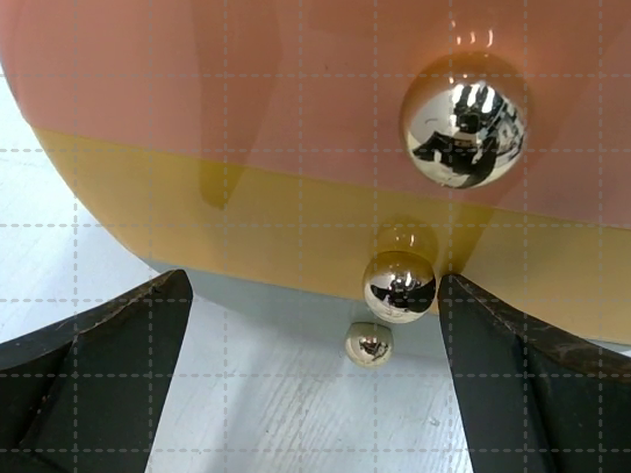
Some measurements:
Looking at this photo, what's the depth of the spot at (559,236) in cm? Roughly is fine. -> 11 centimeters
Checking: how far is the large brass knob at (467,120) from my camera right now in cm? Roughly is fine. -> 7 centimeters
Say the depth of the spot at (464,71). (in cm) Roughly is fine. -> 8 centimeters
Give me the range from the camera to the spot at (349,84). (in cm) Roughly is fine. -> 9 centimeters
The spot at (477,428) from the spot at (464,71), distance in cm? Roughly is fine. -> 8 centimeters
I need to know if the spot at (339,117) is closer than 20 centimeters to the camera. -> yes
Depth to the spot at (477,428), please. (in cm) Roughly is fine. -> 11 centimeters
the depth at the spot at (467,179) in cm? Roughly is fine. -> 8 centimeters
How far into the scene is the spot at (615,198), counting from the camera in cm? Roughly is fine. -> 10 centimeters
